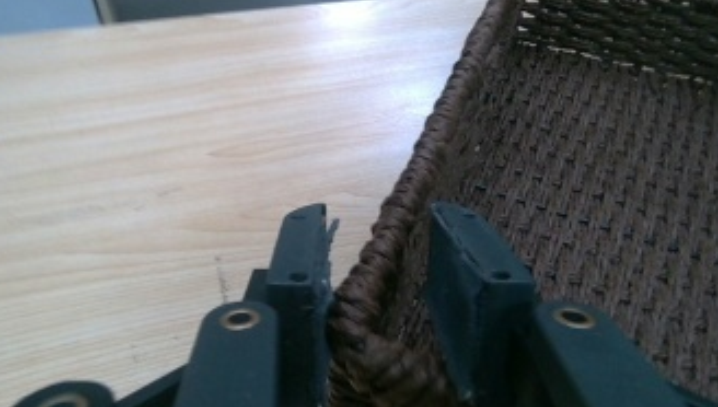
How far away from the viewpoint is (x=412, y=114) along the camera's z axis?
345mm

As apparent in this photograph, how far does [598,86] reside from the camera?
13.56 inches

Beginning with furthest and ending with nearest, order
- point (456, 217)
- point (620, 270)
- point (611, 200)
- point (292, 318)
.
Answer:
1. point (611, 200)
2. point (620, 270)
3. point (456, 217)
4. point (292, 318)

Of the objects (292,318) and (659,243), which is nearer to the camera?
(292,318)

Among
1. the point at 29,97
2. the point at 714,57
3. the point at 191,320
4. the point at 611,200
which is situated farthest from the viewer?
the point at 714,57

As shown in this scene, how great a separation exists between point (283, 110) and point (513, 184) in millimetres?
161

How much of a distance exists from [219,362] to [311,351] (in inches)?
0.82

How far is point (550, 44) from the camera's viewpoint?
0.366 metres

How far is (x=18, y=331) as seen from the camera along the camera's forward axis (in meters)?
0.203

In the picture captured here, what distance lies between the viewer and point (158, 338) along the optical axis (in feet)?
0.687

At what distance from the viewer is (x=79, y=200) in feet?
0.850

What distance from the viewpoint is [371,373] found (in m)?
0.083

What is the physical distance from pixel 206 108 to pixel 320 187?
10.9 cm

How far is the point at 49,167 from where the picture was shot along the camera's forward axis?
27.3 cm

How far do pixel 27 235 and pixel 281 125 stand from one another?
16.3 cm

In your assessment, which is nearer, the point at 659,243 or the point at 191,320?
the point at 191,320

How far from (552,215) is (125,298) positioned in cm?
22.6

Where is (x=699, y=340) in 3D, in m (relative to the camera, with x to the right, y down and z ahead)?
(0.154, 0.062, 0.221)

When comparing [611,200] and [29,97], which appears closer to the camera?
[611,200]

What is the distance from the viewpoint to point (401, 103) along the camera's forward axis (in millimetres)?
352

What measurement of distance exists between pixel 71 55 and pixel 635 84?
1.372 feet

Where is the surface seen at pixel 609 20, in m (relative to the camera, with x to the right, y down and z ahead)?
(0.178, -0.130, 0.351)

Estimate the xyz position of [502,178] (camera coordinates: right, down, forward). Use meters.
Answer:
(0.083, -0.014, 0.282)
